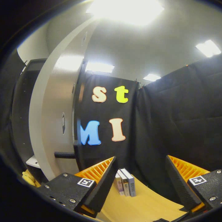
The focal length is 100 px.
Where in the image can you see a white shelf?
(33, 161)

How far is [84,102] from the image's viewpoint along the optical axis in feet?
3.439

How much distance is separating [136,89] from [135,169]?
1.100m

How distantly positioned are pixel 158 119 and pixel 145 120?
161mm

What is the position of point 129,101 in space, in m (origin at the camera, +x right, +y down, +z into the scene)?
(0.205, -0.125, 1.154)

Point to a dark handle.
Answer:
(64,155)

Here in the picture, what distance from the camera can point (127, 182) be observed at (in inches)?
14.24

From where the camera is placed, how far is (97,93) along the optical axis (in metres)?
1.107

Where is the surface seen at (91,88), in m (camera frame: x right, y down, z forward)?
(-0.229, -0.291, 1.108)

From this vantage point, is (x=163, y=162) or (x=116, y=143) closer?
(x=163, y=162)

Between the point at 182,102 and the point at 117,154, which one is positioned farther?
the point at 117,154

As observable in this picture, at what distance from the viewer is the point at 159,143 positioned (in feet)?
2.407

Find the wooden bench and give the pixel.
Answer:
[140, 206]

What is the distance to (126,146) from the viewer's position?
3.221 ft

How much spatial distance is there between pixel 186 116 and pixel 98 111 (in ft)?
2.677

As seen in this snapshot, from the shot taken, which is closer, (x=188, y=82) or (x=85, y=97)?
(x=188, y=82)

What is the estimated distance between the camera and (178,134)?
59.0 cm

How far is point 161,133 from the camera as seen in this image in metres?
0.744

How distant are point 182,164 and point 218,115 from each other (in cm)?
58.0

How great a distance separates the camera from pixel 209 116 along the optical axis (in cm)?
39.3
